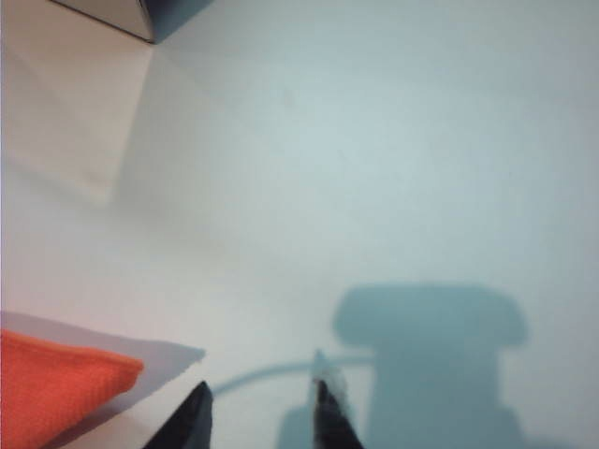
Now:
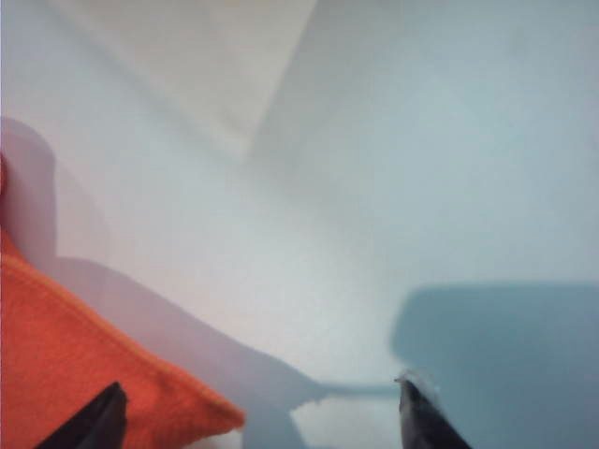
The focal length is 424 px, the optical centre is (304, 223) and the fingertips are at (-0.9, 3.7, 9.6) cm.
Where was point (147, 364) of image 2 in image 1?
[65, 353]
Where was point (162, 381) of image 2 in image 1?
[78, 360]
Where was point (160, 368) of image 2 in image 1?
[76, 352]
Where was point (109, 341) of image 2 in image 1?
[31, 349]
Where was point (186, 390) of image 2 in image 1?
[99, 360]
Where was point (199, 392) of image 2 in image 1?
[107, 358]
